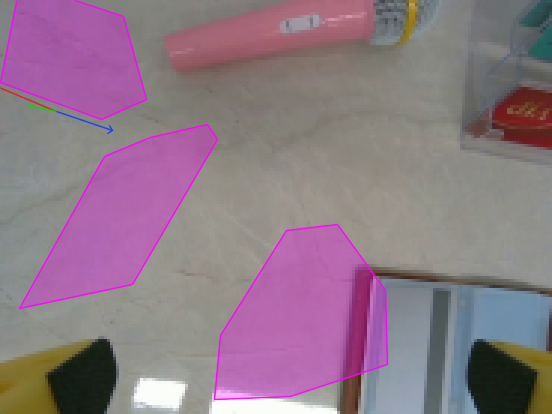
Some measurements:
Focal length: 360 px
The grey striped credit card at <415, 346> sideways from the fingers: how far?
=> Right 8.5 centimeters
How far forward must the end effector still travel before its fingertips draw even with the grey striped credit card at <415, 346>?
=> About 11.6 centimeters
